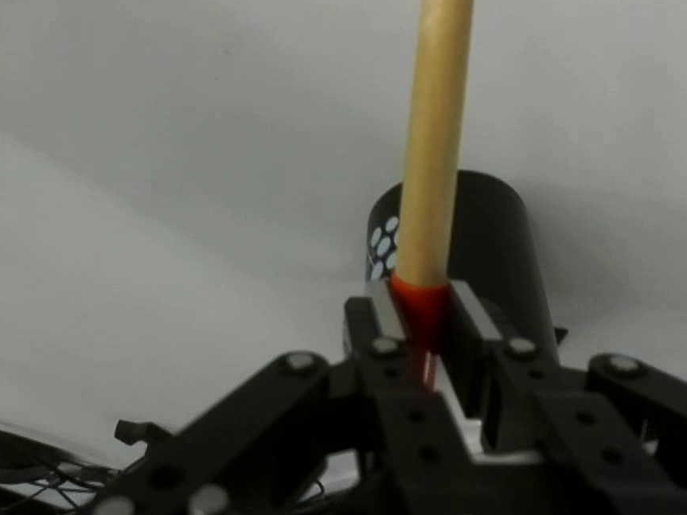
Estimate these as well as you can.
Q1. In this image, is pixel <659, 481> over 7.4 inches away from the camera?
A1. no

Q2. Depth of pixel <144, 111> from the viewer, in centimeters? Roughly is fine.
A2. ~27 centimeters

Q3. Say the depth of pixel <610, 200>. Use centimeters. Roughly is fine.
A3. ~30 centimeters

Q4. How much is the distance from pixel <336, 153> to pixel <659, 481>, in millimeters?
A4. ~218 millimeters

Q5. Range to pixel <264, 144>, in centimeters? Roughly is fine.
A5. ~28 centimeters

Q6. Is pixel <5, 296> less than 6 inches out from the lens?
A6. no

